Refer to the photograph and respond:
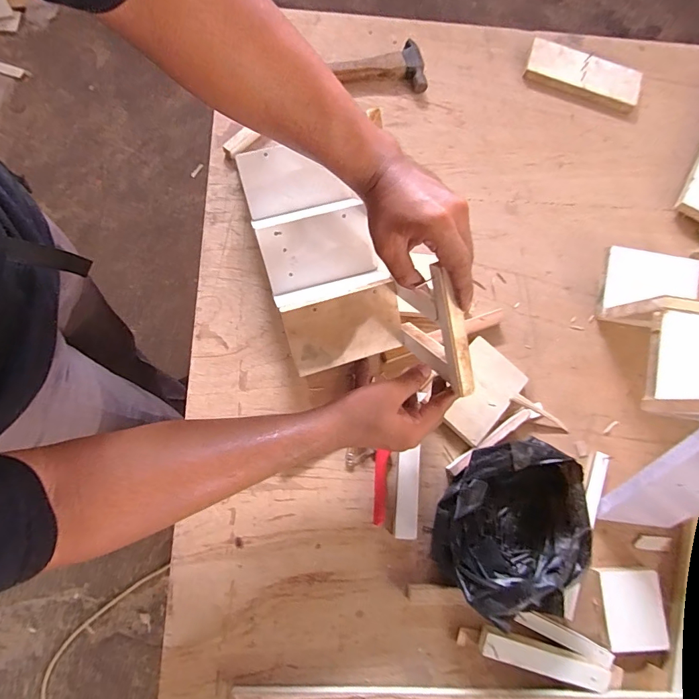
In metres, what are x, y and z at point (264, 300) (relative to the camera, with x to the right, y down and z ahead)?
(-0.121, -0.069, 0.590)

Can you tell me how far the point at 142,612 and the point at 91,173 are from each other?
4.419 ft

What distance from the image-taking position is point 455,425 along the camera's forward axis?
54.8 centimetres

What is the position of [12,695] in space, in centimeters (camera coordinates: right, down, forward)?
(-81.3, 83.4, 99.8)

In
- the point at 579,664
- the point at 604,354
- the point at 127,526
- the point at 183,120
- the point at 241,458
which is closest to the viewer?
the point at 127,526

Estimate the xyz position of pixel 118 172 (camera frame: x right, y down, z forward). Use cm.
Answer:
(-77.7, -59.5, 139.2)

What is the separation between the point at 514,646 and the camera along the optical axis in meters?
0.485

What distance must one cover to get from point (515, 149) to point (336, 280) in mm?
396

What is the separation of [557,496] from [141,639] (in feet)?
3.640

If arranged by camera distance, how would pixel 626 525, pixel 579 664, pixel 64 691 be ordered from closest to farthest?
1. pixel 579 664
2. pixel 626 525
3. pixel 64 691

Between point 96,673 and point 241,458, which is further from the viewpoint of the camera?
point 96,673

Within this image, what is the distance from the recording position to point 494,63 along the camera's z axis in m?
0.720

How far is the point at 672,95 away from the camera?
0.729 m

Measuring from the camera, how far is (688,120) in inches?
28.23

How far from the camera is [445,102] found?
2.278 feet

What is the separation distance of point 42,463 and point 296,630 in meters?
0.345

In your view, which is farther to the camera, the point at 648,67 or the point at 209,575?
the point at 648,67

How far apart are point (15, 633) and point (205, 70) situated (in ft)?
4.514

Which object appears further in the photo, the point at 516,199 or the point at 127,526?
the point at 516,199

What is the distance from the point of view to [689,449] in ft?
1.381

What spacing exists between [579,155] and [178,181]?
122.0 cm

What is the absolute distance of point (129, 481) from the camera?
325 millimetres

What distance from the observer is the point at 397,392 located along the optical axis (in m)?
0.410
